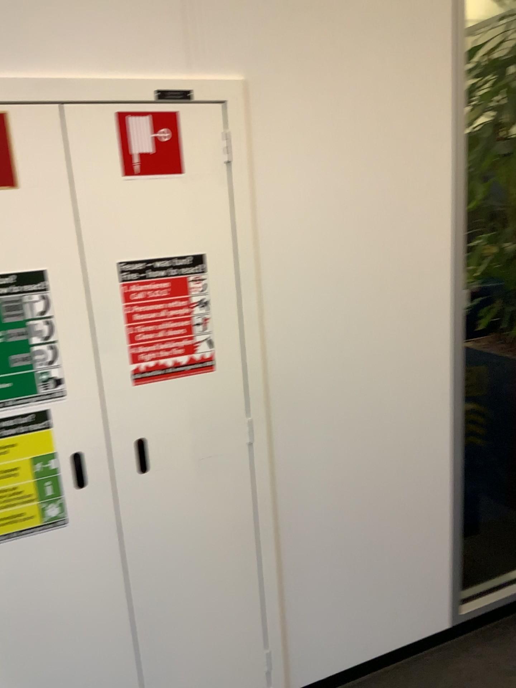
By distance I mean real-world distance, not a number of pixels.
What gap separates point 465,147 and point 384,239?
1.14 meters

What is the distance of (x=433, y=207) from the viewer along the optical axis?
61.0 inches

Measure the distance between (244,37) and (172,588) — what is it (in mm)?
1325

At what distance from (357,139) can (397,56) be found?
23 centimetres

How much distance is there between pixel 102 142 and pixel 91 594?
1.04m

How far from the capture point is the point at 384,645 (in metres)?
1.78

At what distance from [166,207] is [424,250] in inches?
28.4

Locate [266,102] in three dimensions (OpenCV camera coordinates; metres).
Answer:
(0.02, -0.54, 1.33)

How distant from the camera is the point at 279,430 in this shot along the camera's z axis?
150 centimetres

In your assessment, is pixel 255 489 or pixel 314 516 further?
pixel 314 516

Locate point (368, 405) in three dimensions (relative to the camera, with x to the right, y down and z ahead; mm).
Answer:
(308, 192, 1591)

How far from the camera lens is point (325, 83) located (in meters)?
1.37

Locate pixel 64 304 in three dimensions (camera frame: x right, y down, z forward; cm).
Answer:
(-41, -7, 123)

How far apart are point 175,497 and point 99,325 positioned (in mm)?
465

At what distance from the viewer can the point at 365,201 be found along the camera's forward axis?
1.47m

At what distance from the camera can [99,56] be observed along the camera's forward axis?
1177 mm

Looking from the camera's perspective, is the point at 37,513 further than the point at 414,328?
No

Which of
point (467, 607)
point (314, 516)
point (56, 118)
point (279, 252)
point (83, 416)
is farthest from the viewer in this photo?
point (467, 607)

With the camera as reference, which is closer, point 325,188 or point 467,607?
point 325,188

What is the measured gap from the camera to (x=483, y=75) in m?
2.44

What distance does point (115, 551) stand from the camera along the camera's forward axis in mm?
1377

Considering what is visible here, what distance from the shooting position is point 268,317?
1.43 m

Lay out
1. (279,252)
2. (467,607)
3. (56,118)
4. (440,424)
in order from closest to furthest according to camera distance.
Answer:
(56,118), (279,252), (440,424), (467,607)
